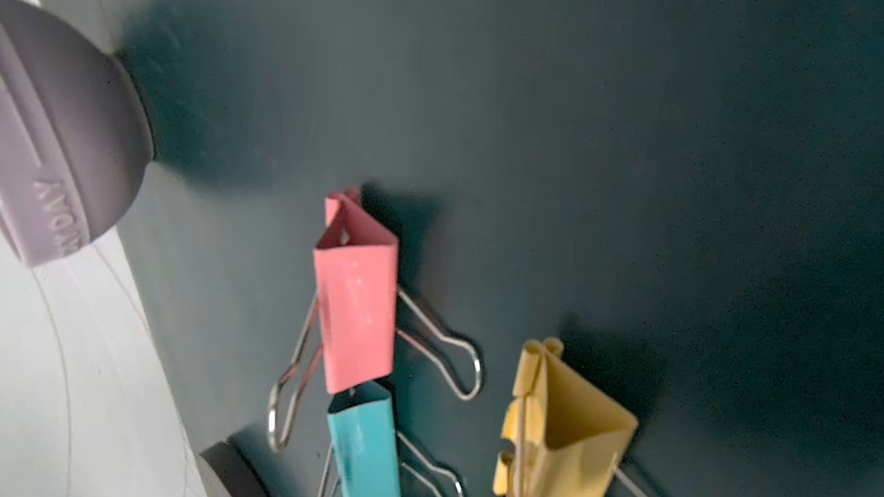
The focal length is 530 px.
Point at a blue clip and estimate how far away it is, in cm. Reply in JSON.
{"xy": [360, 415], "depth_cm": 17.7}
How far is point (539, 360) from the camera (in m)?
0.106
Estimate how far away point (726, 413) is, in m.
0.095
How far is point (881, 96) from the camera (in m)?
0.065
